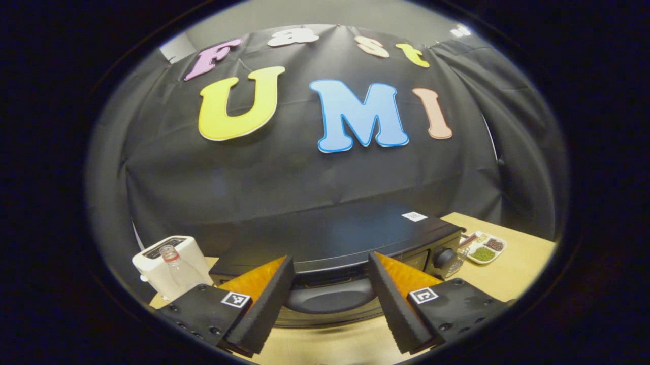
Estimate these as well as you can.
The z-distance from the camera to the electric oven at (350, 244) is 0.19 metres.
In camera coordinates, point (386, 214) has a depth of 0.28 metres.
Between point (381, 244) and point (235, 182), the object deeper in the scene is point (235, 182).
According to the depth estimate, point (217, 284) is 0.13 metres from the camera.
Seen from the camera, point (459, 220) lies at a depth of 0.51 metres.
